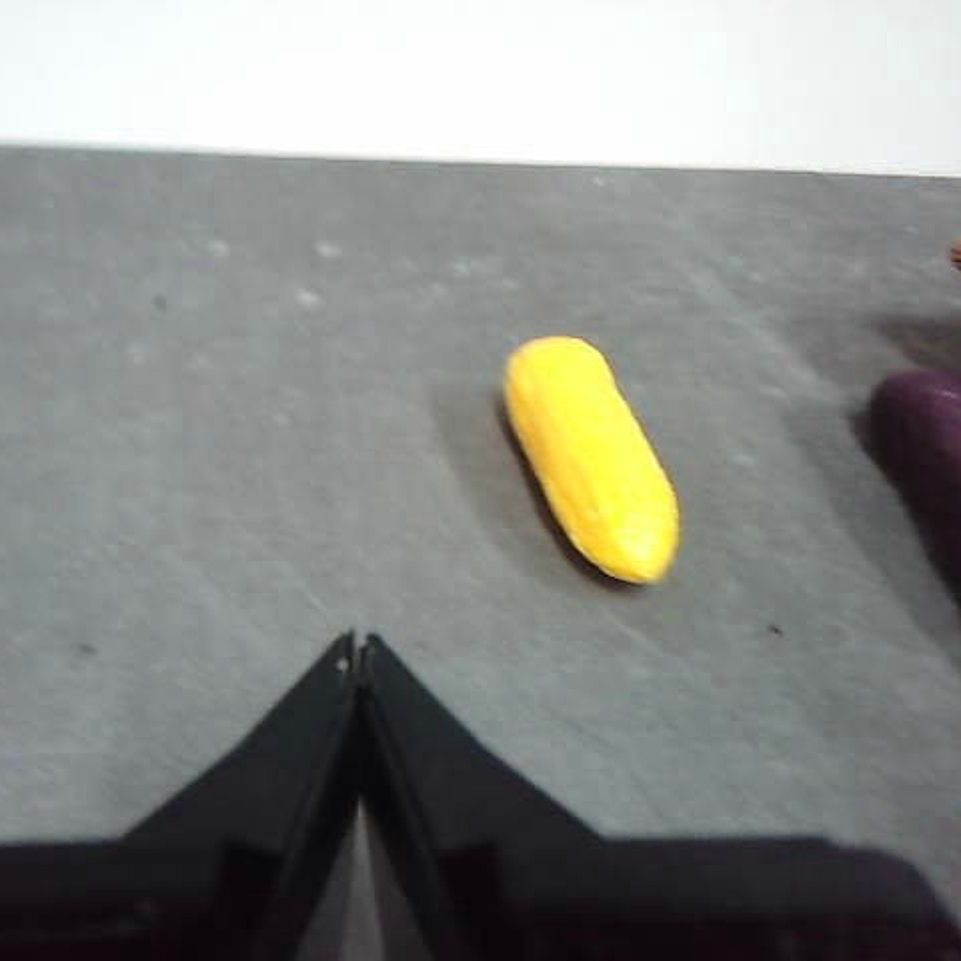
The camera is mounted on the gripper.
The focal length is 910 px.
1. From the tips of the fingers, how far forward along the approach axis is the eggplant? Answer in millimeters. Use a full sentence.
The approach depth from the fingertips to the eggplant is about 211 mm.
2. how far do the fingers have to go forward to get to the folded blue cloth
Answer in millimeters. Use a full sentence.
I can't see the folded blue cloth here.
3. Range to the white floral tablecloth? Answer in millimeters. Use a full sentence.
I can't find the white floral tablecloth in this picture.
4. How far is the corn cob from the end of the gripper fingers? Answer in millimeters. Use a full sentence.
The gap from the gripper tips to the corn cob is around 203 mm.
